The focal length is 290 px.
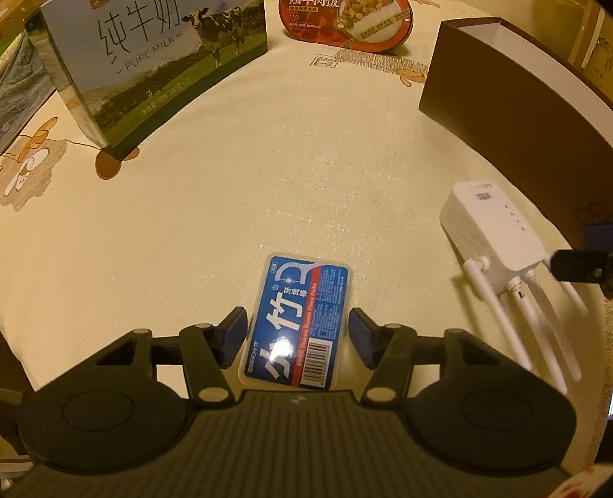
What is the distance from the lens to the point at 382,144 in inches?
10.43

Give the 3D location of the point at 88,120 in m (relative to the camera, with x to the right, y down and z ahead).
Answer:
(-0.221, -0.130, 0.222)

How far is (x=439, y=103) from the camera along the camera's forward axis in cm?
26.3

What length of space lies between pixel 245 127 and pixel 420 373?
10.83 inches

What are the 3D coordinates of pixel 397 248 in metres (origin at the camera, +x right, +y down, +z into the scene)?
(0.078, 0.004, 0.213)

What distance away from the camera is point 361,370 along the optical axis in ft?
0.568

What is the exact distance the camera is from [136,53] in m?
0.204

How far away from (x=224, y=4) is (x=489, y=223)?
1.191ft

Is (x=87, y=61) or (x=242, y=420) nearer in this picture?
(x=242, y=420)

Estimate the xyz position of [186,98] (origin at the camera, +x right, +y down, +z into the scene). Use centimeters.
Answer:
(-13.6, -17.8, 29.9)

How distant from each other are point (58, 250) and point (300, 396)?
29.5 centimetres

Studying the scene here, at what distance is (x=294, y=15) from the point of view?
1.165 ft

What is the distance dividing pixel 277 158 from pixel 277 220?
2.64 inches

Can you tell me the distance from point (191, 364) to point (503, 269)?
188 millimetres

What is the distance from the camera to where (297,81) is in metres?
0.319

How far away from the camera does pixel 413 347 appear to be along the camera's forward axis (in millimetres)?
88

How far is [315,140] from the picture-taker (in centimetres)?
26.8

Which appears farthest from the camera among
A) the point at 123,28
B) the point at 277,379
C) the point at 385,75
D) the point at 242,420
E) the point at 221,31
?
the point at 385,75

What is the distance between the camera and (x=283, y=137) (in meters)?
0.271

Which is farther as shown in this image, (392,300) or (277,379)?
(392,300)

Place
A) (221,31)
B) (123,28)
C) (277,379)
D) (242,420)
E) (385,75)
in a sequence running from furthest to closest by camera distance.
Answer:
(385,75)
(221,31)
(123,28)
(277,379)
(242,420)

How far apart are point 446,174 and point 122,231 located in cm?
31.1
